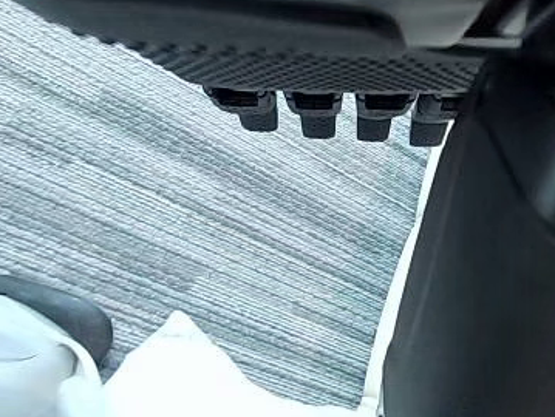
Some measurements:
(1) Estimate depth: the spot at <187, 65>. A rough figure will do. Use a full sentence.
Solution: The spot at <187, 65> appears at a camera distance of 8 cm.
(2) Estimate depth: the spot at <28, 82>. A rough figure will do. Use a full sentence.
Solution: The spot at <28, 82> appears at a camera distance of 51 cm.
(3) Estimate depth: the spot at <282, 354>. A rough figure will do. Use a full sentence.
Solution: The spot at <282, 354> appears at a camera distance of 53 cm.
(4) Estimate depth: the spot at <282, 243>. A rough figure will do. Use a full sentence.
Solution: The spot at <282, 243> appears at a camera distance of 54 cm.
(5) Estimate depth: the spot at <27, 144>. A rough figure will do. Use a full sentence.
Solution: The spot at <27, 144> appears at a camera distance of 50 cm.
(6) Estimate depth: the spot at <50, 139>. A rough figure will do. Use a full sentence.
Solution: The spot at <50, 139> appears at a camera distance of 50 cm.
